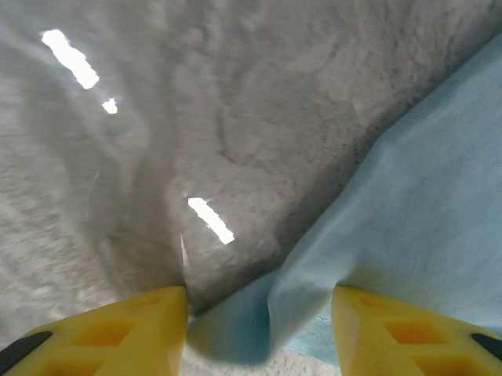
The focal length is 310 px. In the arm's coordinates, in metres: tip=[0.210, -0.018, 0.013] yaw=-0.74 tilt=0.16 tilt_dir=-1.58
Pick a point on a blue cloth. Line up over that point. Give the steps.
Blue cloth: pixel (410, 234)
Where the gripper would land: (259, 304)
Gap right in the image: about 0.041 m
Gap up in the image: about 0.025 m
Image right, in the arm's axes = (cos(yaw), sin(yaw)) = (cos(-0.74), sin(-0.74)) = (0.738, -0.674)
Image up, in the arm's axes = (-sin(yaw), cos(yaw)) = (0.674, 0.738)
Move = gap right * image right + gap up * image up = 0.041 * (0.738, -0.674) + 0.025 * (0.674, 0.738) = (0.047, -0.009) m
Target = tip + move = (0.210, -0.018) + (0.047, -0.009) = (0.257, -0.027) m
Length of the move = sqrt(0.047^2 + (-0.009)^2) = 0.048 m
Already lined up (within 0.02 m)? 0.048 >= 0.02, so no
